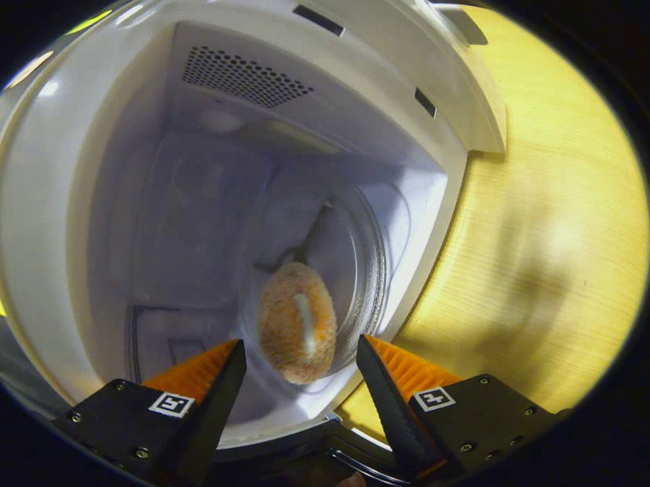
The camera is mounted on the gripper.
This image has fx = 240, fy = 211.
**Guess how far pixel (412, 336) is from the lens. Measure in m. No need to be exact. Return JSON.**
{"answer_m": 0.18}

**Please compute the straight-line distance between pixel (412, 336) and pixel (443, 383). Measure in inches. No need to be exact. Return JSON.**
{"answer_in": 4}

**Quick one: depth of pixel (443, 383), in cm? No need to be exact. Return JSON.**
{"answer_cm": 8}

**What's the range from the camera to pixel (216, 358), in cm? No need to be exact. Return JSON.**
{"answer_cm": 11}

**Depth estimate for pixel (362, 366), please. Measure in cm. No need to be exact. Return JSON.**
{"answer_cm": 13}

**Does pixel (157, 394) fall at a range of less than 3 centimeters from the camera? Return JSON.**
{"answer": false}

